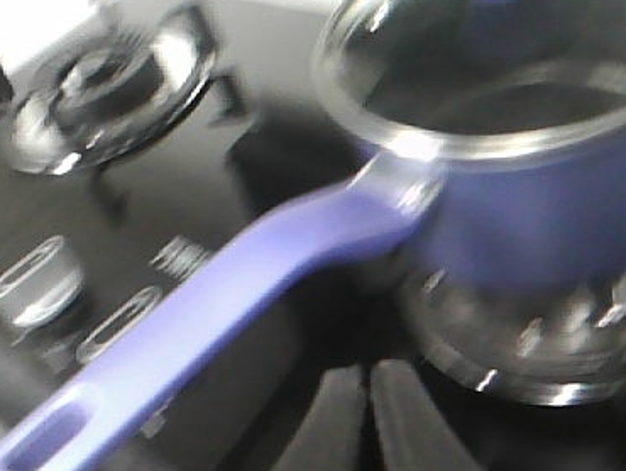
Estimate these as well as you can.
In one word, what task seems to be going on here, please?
Cooking
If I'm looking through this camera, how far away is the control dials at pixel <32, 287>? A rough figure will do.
55 centimetres
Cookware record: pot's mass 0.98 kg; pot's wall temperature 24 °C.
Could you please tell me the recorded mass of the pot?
The recorded mass of the pot is 0.98 kg.
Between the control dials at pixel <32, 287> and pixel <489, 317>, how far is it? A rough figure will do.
30 centimetres
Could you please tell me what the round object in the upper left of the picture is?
A stove burner
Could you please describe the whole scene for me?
A blue-purple pot with a long handle and a shiny metal rim sits over a burner on a dark stovetop. Another burner and some silvery control knobs are on the left, and dark gripper fingers reach in from the bottom edge. The picture is rather blurry.
